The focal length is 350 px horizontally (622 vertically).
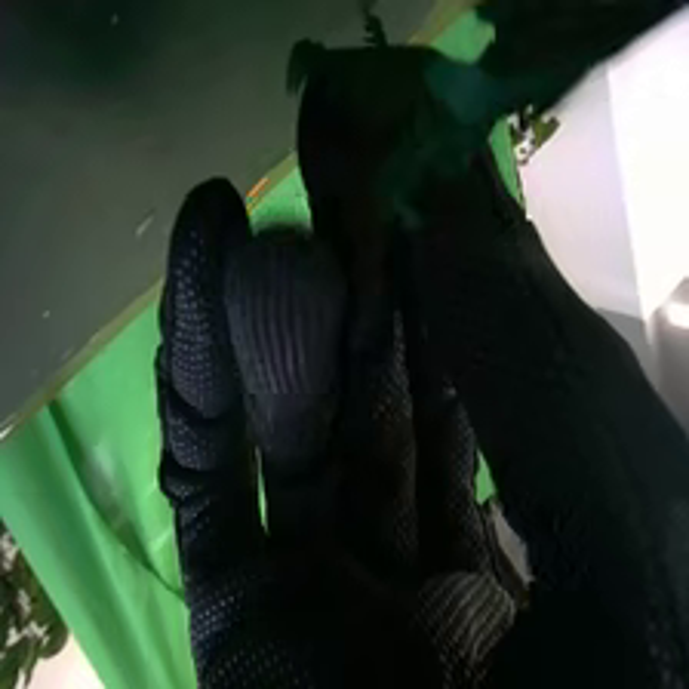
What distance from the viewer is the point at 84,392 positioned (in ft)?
3.96

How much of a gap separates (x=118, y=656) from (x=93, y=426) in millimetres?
508

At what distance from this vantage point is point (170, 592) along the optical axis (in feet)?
4.37

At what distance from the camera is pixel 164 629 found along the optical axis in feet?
4.38

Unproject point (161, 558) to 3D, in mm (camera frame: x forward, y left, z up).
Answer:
(1315, 710, -464)

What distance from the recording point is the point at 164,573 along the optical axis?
132.1cm

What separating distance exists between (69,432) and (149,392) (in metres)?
0.27

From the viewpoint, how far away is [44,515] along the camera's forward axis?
47.42 inches

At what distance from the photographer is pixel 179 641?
4.447 feet

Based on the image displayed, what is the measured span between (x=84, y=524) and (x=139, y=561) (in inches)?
7.90

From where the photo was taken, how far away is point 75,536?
1238 millimetres

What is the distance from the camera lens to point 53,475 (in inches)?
47.65

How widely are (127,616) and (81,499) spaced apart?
0.30 metres

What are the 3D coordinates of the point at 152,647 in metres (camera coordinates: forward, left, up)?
(1.327, 0.753, -0.662)

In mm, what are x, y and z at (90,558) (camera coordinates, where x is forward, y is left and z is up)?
(1254, 936, -443)

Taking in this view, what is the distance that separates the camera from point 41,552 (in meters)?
1.21
